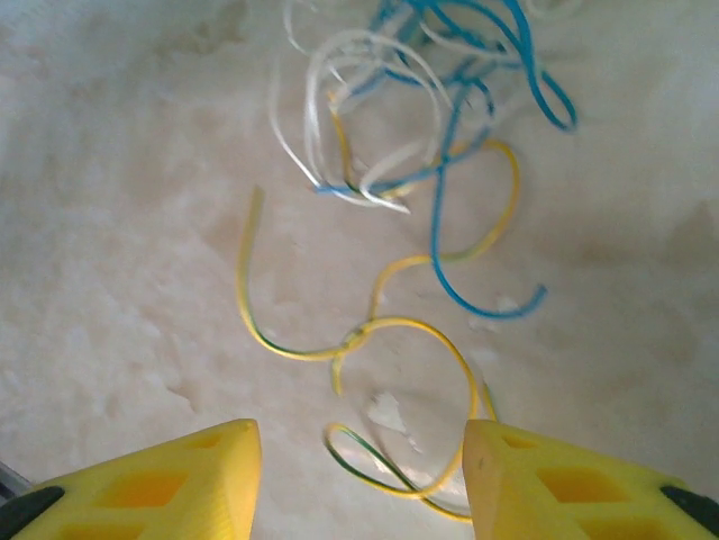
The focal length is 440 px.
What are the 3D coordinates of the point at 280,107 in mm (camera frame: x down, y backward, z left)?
(-78, -206, 37)

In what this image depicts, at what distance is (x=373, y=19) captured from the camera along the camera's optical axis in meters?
0.18

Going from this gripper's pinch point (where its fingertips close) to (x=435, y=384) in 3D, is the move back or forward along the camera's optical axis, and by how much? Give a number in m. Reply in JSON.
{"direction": "forward", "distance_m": 0.058}

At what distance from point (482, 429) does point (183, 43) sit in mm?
265

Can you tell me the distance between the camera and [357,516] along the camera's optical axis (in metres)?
0.16

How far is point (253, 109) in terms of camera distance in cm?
21.5

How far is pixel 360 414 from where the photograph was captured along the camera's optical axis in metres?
0.16

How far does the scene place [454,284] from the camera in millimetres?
153

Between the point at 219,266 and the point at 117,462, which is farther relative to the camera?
the point at 219,266

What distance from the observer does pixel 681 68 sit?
12.6 centimetres

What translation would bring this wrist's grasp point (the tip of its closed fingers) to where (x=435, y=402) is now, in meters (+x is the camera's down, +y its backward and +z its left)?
(0.008, -0.057, -0.025)

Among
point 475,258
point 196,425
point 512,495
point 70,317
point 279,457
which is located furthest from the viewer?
point 70,317

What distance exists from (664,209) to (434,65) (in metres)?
0.10

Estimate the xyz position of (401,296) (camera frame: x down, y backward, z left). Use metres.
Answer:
(0.008, -0.162, -0.015)

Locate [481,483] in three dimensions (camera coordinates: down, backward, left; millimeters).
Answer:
(39, -82, -23)

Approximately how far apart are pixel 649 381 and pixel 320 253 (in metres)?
0.12

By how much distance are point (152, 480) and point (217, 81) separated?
0.703 feet

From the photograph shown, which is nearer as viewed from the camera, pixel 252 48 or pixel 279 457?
pixel 279 457

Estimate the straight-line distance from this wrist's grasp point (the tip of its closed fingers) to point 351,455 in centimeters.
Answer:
7.7

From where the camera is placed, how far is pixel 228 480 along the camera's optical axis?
0.07 metres

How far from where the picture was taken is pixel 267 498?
0.18m

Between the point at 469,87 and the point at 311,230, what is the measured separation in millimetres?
82

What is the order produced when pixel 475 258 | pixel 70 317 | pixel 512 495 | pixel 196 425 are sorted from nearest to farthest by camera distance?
1. pixel 512 495
2. pixel 475 258
3. pixel 196 425
4. pixel 70 317

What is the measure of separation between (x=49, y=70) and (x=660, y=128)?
404 millimetres

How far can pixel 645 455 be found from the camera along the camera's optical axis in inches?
4.68

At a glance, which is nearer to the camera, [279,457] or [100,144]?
[279,457]

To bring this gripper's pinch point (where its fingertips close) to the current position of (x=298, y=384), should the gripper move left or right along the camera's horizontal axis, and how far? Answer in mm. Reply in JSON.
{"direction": "left", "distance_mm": 26}
